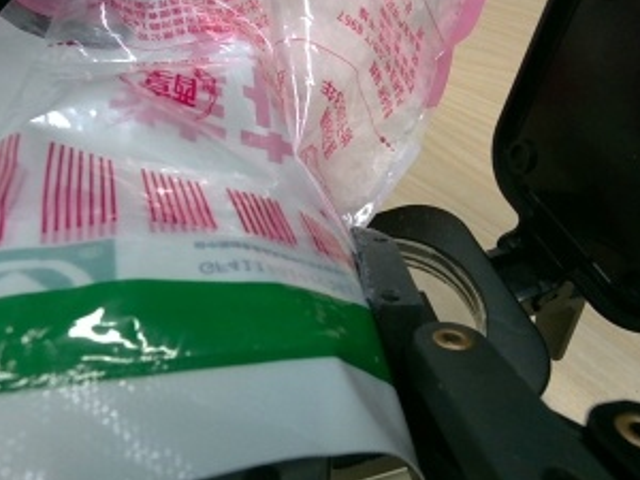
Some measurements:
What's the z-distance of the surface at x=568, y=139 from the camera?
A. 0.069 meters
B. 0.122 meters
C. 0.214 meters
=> B.
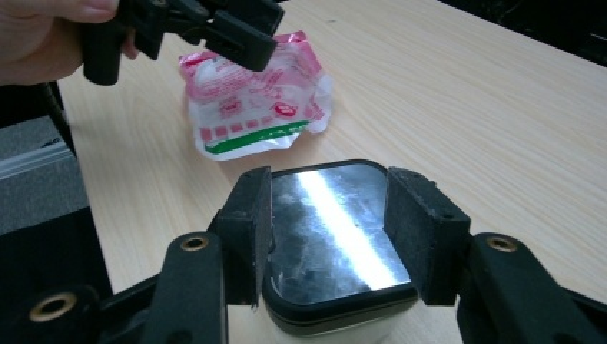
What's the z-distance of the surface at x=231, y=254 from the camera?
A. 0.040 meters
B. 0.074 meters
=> B.
